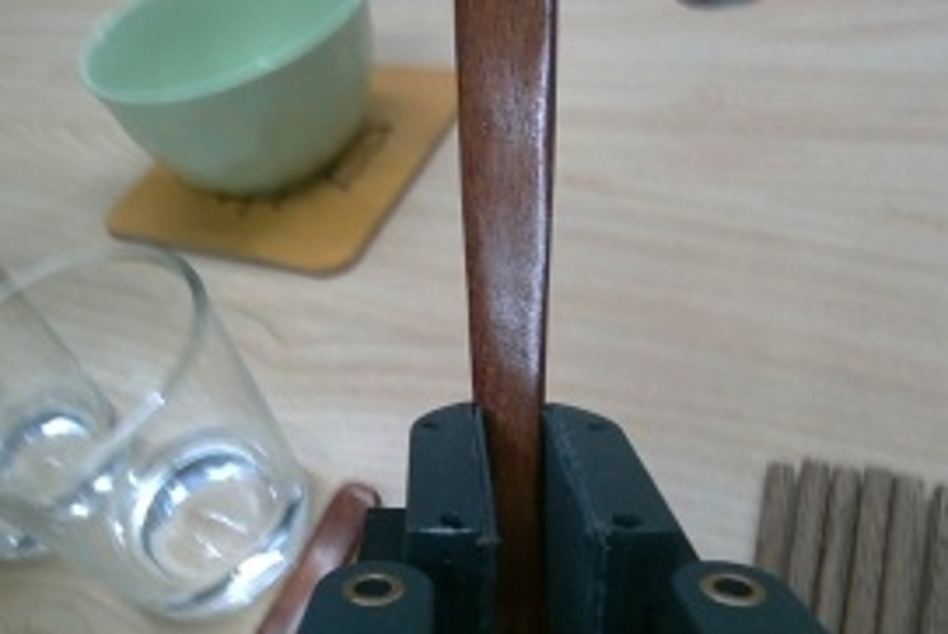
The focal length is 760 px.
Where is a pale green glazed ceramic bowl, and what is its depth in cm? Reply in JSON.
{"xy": [208, 96], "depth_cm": 26.8}
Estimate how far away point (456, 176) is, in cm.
31.9
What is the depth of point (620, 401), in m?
0.235
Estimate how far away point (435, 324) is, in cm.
27.1
